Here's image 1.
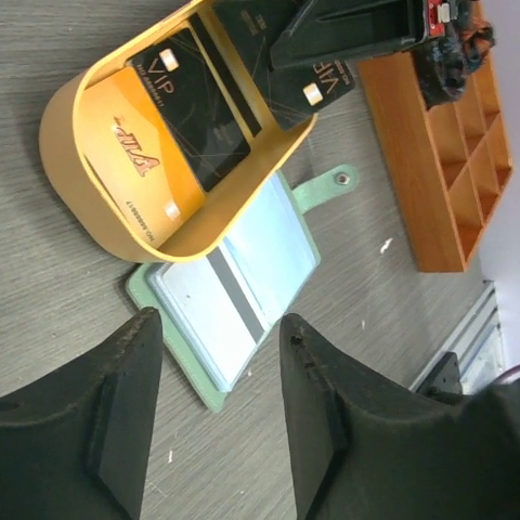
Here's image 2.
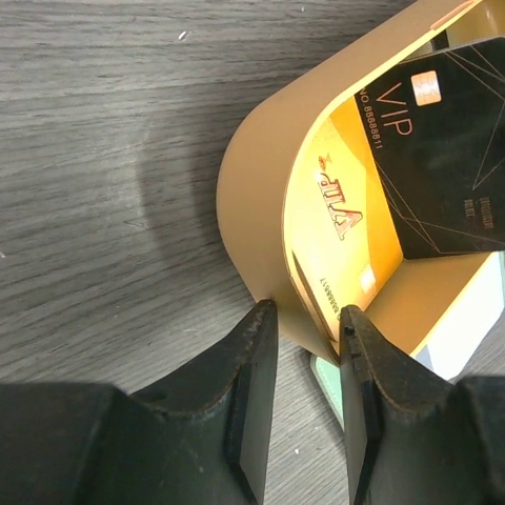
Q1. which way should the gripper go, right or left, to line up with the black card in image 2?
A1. Right.

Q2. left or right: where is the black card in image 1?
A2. Left.

